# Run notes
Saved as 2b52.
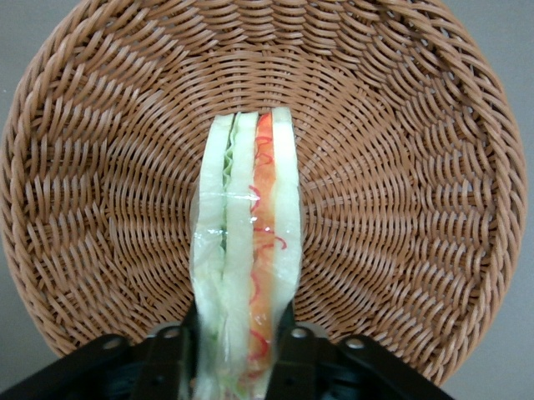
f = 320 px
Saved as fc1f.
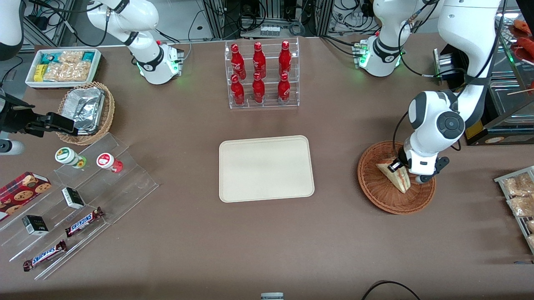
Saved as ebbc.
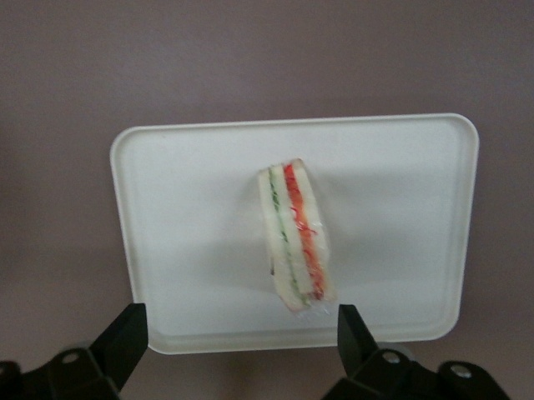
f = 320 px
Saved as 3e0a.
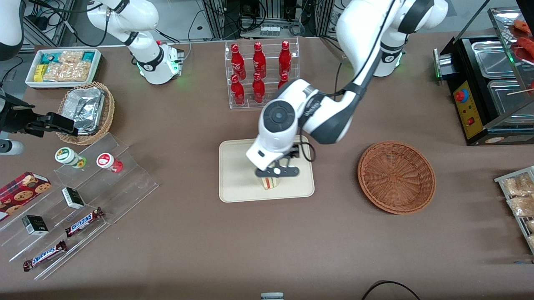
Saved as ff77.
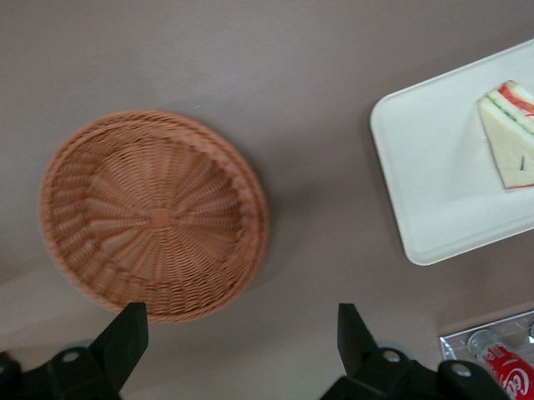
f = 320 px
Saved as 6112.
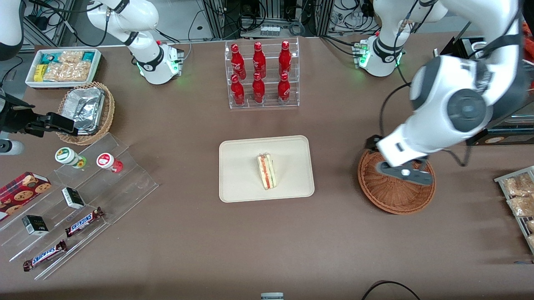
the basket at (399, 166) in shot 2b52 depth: 213 millimeters.
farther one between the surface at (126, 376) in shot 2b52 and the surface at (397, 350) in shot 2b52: The surface at (397, 350) in shot 2b52.
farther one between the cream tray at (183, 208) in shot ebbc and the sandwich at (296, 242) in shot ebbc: The cream tray.
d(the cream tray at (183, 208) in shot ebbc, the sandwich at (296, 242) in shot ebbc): 135 millimeters.
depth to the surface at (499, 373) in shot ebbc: 417 millimeters.
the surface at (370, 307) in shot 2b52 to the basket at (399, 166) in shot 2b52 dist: 102 millimeters.
